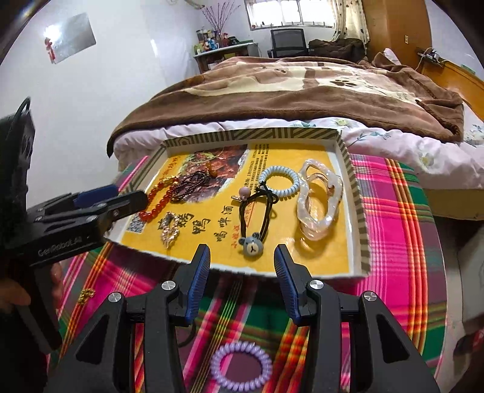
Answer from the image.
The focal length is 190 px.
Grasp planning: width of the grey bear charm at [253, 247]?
2.0cm
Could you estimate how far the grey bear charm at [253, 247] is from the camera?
17.7cm
